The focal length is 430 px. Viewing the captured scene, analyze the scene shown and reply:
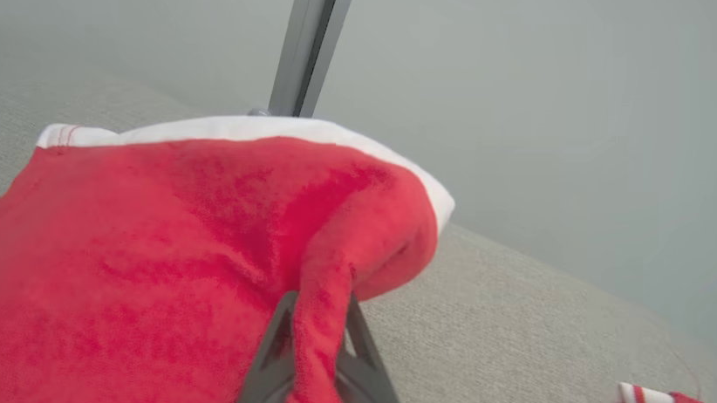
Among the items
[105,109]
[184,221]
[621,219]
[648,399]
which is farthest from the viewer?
[621,219]

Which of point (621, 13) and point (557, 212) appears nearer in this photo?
point (621, 13)

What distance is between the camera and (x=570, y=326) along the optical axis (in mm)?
275

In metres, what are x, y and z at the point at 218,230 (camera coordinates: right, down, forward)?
(-0.038, 0.008, 0.113)

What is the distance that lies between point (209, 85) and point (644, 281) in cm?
69.9

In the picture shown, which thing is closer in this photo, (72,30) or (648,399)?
(648,399)

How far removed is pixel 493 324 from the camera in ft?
0.788

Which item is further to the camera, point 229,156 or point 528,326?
point 528,326

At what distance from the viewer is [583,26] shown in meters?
0.526

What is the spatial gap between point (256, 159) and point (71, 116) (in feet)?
0.649

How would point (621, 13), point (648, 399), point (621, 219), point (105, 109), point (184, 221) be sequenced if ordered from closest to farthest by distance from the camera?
point (184, 221) < point (648, 399) < point (105, 109) < point (621, 13) < point (621, 219)

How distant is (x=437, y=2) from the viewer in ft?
1.779

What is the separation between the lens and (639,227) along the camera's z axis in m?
0.622

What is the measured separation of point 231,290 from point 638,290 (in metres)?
0.726

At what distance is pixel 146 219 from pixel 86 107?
0.635ft

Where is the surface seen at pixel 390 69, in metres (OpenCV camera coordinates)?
(0.038, -0.167, 0.589)

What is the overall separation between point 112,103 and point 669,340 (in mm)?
426

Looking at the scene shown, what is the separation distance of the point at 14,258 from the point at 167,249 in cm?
4.0

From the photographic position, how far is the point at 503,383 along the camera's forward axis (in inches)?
8.04

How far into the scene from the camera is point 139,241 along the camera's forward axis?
0.109m

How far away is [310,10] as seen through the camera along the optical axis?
578mm

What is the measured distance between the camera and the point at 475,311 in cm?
24.4

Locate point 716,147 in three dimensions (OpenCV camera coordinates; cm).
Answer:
(41.8, -6.1, 55.6)
